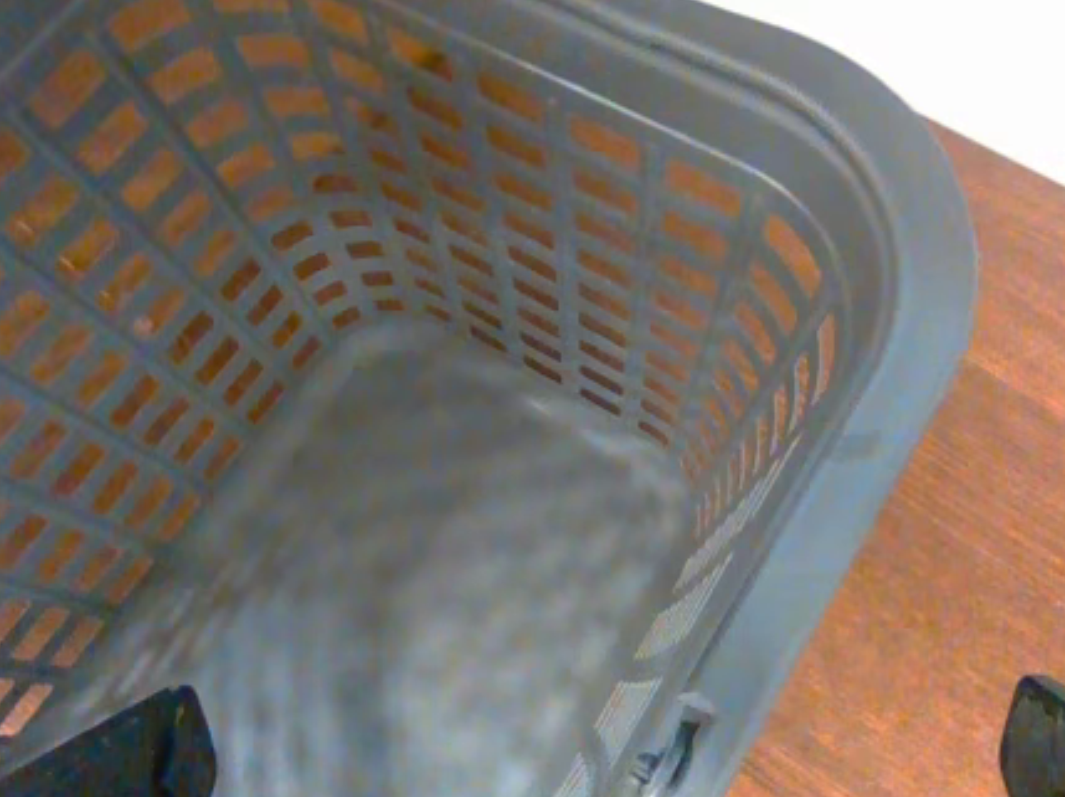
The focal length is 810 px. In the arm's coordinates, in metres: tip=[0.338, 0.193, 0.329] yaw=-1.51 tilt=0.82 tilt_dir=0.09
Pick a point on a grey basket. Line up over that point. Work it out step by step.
Grey basket: pixel (326, 276)
Going straight down, the gripper lands at: (620, 737)
Offset right in the picture ≈ -0.159 m
Offset up in the picture ≈ 0.229 m
Picture right, in the arm's axes = (cos(yaw), sin(yaw)) = (cos(-1.51), sin(-1.51)) = (0.061, -0.998)
Picture up, in the arm's axes = (-sin(yaw), cos(yaw)) = (0.998, 0.061)
Move = offset right · picture right + offset up · picture up = -0.159 · (0.061, -0.998) + 0.229 · (0.998, 0.061) = (0.219, 0.173) m
Goal = tip + move = (0.338, 0.193) + (0.219, 0.173) = (0.557, 0.366) m
Distance to move = √(0.219² + 0.173²) = 0.279 m
Lined up before the move (within 0.02 m)? 0.279 ≥ 0.02, so no
